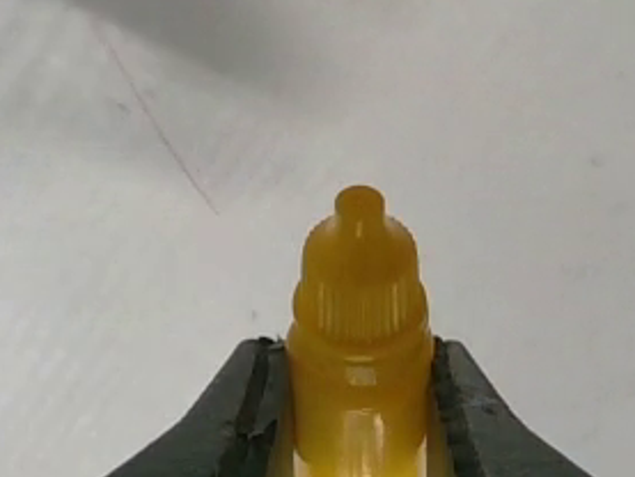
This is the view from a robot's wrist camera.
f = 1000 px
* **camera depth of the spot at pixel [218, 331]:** 8.5 inches
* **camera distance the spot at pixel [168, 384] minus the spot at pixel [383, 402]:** 3.4 inches
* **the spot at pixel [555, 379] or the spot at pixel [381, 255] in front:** the spot at pixel [381, 255]
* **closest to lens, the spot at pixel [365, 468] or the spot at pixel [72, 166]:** the spot at pixel [365, 468]
